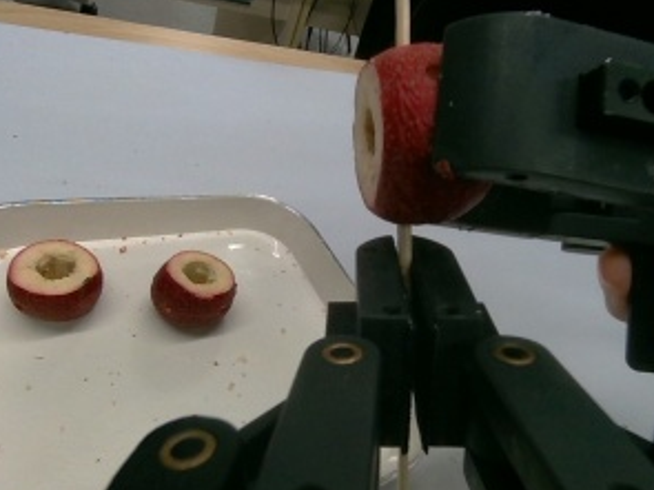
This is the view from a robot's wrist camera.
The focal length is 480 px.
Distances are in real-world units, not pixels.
How far is it from the point at (92, 67) over to the point at (205, 189)? Answer: 0.136 metres
Which is further off, the point at (92, 67) or the point at (566, 484)? Answer: The point at (92, 67)
Tell me if the point at (426, 180) is nearer to the camera than 0.03 metres. Return a boolean. Answer: False
does the camera sit more than 0.29 metres from the point at (612, 262)
Return a boolean. Answer: False
Which is further into the scene, the point at (404, 262) or the point at (624, 118)? Answer: The point at (404, 262)
For this image, determine the depth of the point at (205, 189). Answer: 0.270 metres
